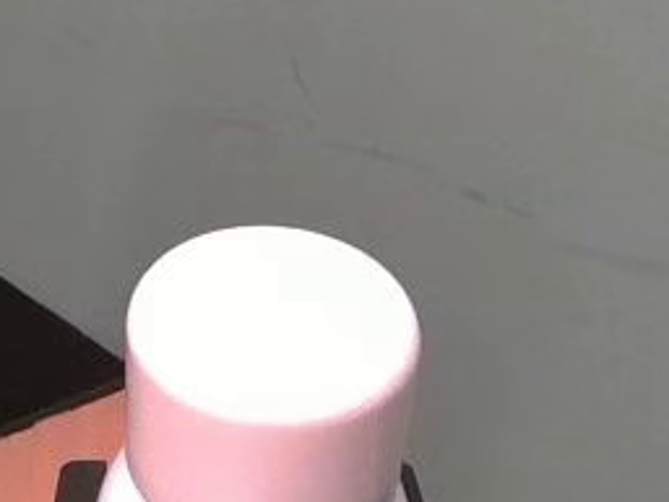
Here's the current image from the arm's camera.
> Could you estimate how far the spot at pixel column 363, row 71 is from the camera in m? Just the number.
0.453
> Which is closer: the spot at pixel column 121, row 355, the spot at pixel column 467, row 342?
spot at pixel column 467, row 342
> The spot at pixel column 425, row 329 and the spot at pixel column 121, row 128: which is further from the camera?
spot at pixel column 121, row 128
> What distance is the spot at pixel column 157, row 146 from the camera at in m? Just the number.
0.559
